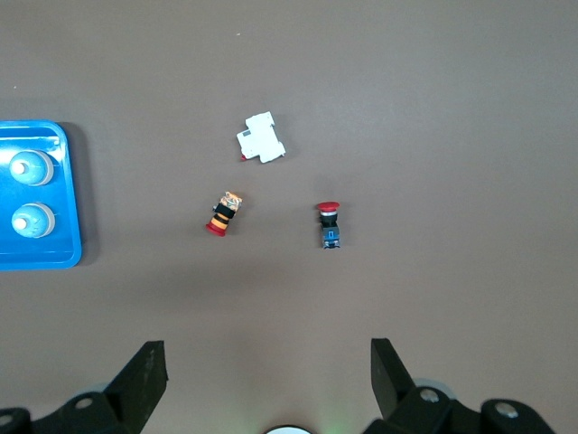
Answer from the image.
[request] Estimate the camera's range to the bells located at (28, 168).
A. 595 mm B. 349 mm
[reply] A
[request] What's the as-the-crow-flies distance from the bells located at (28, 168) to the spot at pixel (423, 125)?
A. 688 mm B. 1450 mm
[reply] A
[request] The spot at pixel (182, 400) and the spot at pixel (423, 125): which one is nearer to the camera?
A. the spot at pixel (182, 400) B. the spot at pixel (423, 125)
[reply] B
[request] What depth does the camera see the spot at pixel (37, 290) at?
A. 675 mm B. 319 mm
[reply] A
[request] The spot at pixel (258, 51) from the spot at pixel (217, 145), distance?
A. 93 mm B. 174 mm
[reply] B
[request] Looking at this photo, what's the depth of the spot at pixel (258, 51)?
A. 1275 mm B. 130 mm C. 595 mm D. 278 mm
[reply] C
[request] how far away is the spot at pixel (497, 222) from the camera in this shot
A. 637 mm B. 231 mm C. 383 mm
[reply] A
